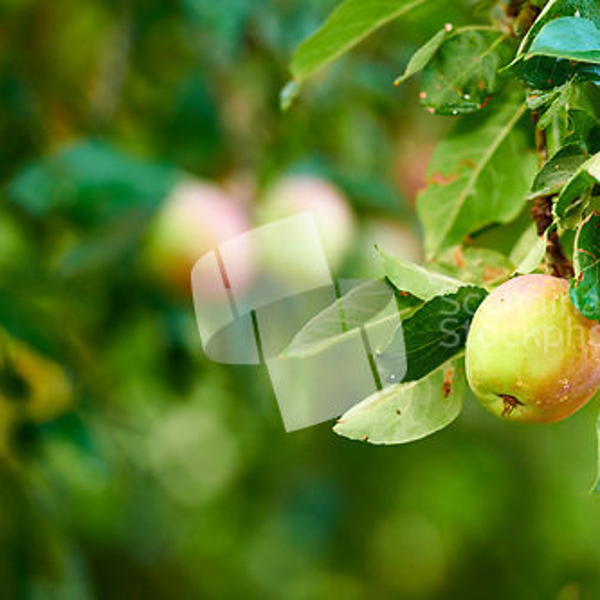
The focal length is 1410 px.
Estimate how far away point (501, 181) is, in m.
0.69
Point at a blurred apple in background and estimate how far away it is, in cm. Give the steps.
Location: (195, 233)
Endpoints: (163, 280), (226, 191)
Size in pixels = √((226 - 163)² + (280 - 191)²) = 109 px
Real size ≈ 8.3 cm
Distance = focal length · real size / size in pixels = 1410 · 8.3 / 109 = 107.4 cm
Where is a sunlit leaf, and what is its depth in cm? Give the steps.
Location: (476, 177)
Endpoints: (427, 254), (523, 101)
Size in pixels = √((523 - 427)² + (254 - 101)²) = 181 px
Real size ≈ 8.8 cm
Distance = focal length · real size / size in pixels = 1410 · 8.8 / 181 = 68.6 cm
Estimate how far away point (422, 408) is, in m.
0.59
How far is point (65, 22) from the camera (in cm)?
133.4
